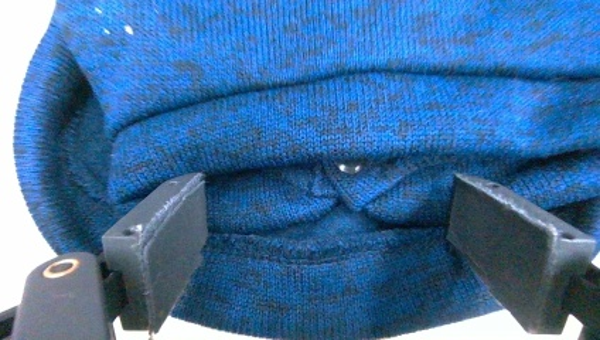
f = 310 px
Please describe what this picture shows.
The picture shows a folded, mottled blue knit garment on a white surface, with the dark jaws of a gripper at the lower left and right.
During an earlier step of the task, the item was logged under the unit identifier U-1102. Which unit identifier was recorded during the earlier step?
The recorded unit identifier was U-1102.
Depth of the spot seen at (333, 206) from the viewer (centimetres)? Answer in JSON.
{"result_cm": 9.6}
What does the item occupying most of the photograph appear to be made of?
It appears to be made of knitted fabric.
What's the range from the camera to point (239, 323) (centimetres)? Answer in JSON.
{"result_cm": 9.2}
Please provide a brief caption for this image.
Folded blue garment beneath gripper jaws
